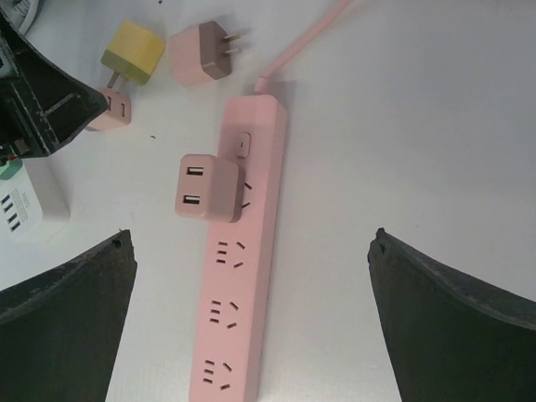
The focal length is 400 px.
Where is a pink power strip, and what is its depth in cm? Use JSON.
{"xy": [238, 258], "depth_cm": 28.0}
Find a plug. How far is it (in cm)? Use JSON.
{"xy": [211, 183], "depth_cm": 24.6}
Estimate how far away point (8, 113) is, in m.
0.245
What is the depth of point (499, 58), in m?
0.257
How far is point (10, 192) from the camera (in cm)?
37.8
